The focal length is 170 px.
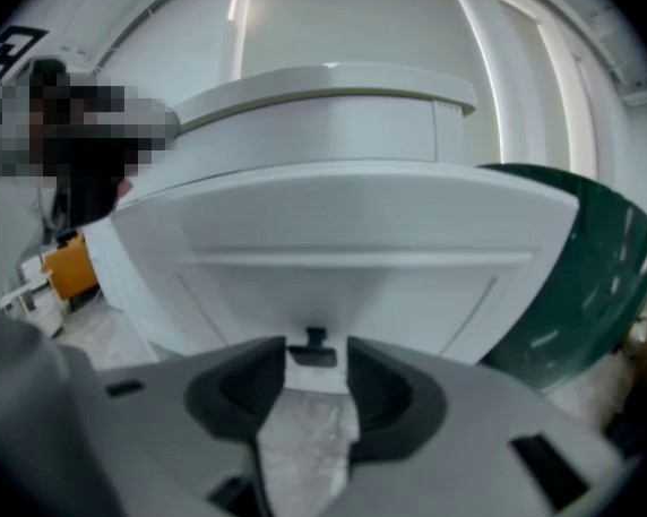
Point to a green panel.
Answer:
(581, 287)

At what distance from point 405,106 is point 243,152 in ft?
0.791

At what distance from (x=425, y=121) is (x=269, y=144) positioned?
22.3cm

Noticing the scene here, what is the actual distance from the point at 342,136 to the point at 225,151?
17.9 cm

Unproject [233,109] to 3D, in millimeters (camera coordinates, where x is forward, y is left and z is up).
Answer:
(183, 131, 223)

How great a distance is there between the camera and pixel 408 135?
0.620 ft

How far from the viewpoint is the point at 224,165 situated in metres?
0.225

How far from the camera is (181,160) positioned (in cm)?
22.2

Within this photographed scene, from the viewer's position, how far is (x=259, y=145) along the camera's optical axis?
8.30 inches

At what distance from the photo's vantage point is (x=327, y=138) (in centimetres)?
20.2

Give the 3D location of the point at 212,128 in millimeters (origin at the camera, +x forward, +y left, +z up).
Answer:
(200, 176, 210)

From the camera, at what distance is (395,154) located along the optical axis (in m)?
0.202

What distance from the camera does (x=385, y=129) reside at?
19.0cm

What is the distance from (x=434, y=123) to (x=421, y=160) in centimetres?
5.9

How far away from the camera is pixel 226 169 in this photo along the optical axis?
0.226 m
